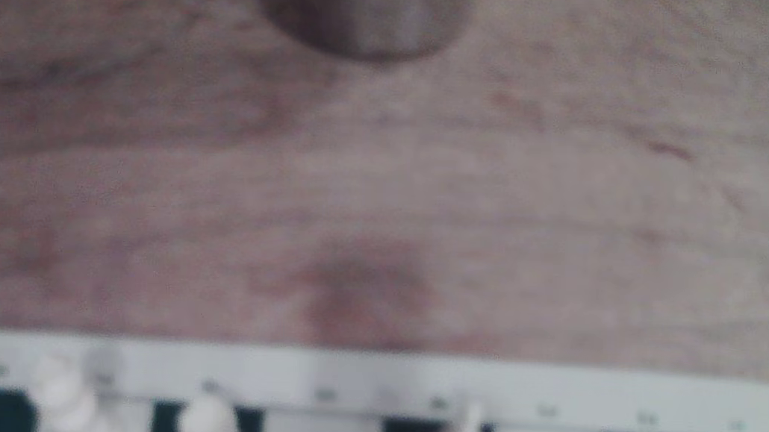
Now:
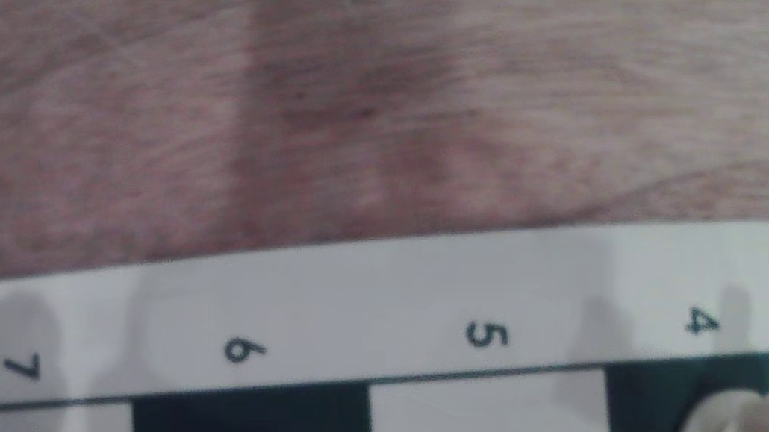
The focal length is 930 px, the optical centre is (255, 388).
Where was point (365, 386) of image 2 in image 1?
[264, 411]
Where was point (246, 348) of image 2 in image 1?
[212, 386]
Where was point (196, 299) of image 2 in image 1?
[193, 362]
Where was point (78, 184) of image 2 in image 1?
[146, 302]
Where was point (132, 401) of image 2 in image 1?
[154, 403]
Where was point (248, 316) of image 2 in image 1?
[217, 371]
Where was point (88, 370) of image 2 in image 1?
[137, 385]
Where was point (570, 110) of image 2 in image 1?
[389, 301]
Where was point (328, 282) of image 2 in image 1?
[255, 363]
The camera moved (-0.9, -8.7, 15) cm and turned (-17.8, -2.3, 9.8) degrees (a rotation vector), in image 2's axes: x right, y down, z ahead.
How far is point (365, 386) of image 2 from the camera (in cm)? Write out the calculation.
Match in image 1: (264, 411)
Lens distortion: small
With the camera's turn undone = (264, 411) rotated by (17.8, 2.3, -9.8) degrees = (281, 111)
Shift in y = 111 − 386 = -275 px
Pixels from centre = 111 − 388 = -277 px
Depth = (focal length × move down − pixels from centre × move ahead) ÷ shift = (930 × (-8.7) − (-277) × 15) ÷ (-275) = (-8091 − (-4155)) ÷ (-275) = -3936 ÷ (-275) = 14.3 cm
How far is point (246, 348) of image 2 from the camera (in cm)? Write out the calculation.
Match in image 1: (212, 386)
Lens distortion: small
With the camera's turn undone = (212, 386) rotated by (17.8, 2.3, -9.8) degrees = (223, 93)
Shift in y = 93 − 348 = -255 px
Pixels from centre = 93 − 388 = -295 px
Depth = (focal length × move down − pixels from centre × move ahead) ÷ shift = (930 × (-8.7) − (-295) × 15) ÷ (-255) = (-8091 − (-4425)) ÷ (-255) = -3666 ÷ (-255) = 14.4 cm
